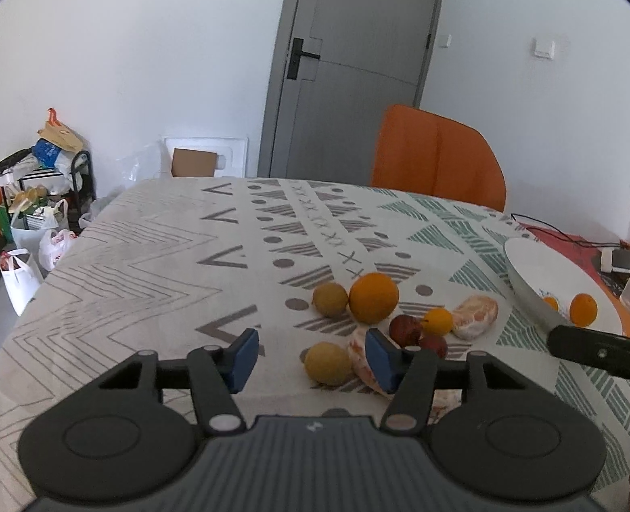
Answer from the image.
**Compare the small orange near (437, 322) with point (477, 357): which one is closer to the camera? Tell me briefly.**
Closer: point (477, 357)

**Is it more than 3 inches from the camera to the yellow-green fruit near (328, 364)? Reply YES or NO.**
YES.

**Is the large orange near (374, 297) out past 20 inches from the camera? Reply YES or NO.**
NO.

**which of point (95, 95) and the counter near (154, 252) does the camera see from farther away
Tell me briefly.**
The more distant is point (95, 95).

